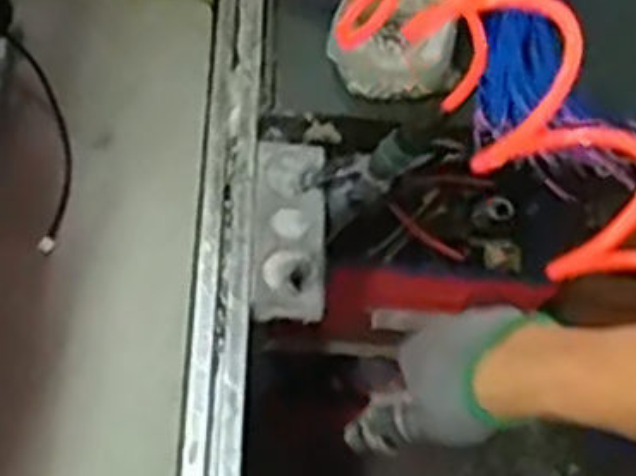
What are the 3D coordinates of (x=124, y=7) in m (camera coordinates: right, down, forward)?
(-0.173, -0.206, 0.962)

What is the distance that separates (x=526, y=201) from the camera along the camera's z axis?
1218 millimetres

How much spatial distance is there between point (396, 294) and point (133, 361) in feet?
1.557

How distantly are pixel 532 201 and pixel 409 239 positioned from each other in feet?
0.503

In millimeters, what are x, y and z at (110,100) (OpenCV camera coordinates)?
(-166, -110, 865)

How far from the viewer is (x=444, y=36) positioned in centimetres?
87.4

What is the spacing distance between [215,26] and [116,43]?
8.7 cm

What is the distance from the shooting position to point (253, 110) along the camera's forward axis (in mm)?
895

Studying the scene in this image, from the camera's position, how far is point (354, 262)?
3.866 feet

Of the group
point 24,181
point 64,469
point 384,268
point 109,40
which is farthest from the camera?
point 384,268

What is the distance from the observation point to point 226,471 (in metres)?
0.734

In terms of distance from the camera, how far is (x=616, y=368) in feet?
1.611

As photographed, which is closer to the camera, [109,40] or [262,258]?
[262,258]

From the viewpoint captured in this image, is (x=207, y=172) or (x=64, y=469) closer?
(x=64, y=469)

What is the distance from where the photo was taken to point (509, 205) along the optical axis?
4.048 feet

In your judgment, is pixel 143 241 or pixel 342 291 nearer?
pixel 143 241

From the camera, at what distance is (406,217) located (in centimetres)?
117.2

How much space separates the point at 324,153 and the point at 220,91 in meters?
0.105

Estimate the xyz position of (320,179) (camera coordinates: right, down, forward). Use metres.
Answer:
(0.002, -0.047, 0.871)

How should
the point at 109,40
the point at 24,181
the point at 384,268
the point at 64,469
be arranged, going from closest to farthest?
1. the point at 64,469
2. the point at 24,181
3. the point at 109,40
4. the point at 384,268

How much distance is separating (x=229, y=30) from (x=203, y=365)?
0.316 m

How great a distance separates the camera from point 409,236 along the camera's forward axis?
45.90 inches

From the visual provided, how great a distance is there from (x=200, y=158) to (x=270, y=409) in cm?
63.5
